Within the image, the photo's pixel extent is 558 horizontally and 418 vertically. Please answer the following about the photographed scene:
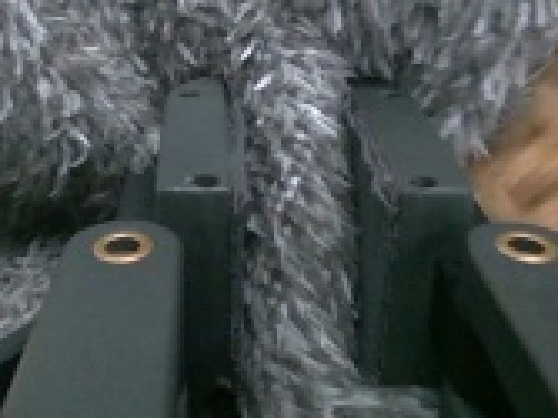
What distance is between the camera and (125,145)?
10.8 cm

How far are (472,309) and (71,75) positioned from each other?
0.067 meters

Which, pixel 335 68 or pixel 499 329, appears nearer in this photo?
pixel 499 329

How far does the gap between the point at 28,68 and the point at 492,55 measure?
7.1 cm

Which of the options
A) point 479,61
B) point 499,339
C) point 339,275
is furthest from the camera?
point 479,61

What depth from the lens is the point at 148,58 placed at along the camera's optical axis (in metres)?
0.117

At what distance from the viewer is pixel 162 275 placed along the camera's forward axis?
7.2 cm

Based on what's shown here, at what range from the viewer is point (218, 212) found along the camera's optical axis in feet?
0.268

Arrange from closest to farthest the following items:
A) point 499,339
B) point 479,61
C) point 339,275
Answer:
point 499,339
point 339,275
point 479,61

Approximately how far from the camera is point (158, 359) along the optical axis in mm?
62

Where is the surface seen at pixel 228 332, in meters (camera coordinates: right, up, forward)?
(-0.006, -0.014, 0.086)

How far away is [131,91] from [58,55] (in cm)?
1.3

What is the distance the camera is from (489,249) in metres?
0.077

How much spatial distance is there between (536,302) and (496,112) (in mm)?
55

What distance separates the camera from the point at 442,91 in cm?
11.5

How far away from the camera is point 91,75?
0.360 ft

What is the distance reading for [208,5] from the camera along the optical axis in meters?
0.113

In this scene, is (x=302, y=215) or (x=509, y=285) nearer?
(x=509, y=285)

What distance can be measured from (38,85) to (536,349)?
7.6 cm

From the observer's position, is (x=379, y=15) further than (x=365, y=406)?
Yes

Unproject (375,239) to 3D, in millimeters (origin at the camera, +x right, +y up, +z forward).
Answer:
(11, -3, 88)

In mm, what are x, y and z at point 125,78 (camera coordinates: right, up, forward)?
(-25, 21, 114)

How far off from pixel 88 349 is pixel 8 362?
0.053 feet
